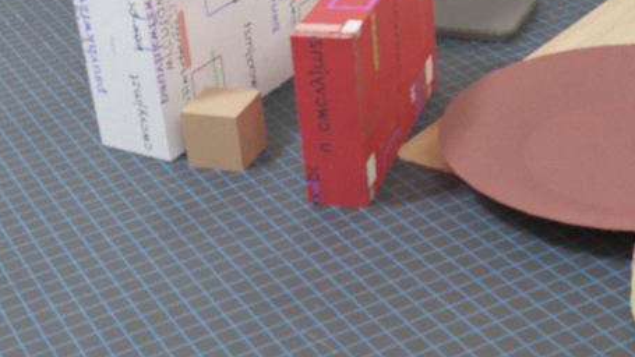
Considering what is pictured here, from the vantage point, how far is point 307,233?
2.208ft

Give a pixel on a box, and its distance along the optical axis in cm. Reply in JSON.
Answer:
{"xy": [364, 67], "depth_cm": 66.6}

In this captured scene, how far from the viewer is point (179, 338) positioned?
0.60 meters

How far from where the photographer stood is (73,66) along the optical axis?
35.51 inches

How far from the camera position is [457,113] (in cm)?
73.6

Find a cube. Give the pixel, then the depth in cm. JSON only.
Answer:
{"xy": [223, 128], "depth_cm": 73.0}
